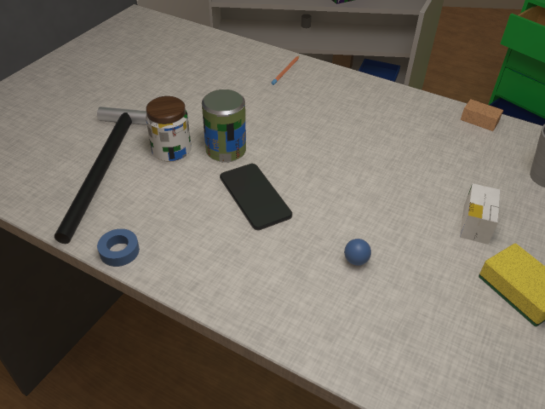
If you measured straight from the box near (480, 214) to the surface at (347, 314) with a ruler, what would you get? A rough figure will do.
around 26 cm
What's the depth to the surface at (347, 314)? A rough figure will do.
around 75 cm
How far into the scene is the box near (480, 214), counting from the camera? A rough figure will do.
around 82 cm
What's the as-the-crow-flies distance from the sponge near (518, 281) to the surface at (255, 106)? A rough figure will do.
around 59 cm
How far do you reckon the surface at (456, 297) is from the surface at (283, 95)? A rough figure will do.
around 56 cm
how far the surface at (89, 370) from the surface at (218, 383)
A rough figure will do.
around 40 cm
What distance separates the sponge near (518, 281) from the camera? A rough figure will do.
around 75 cm
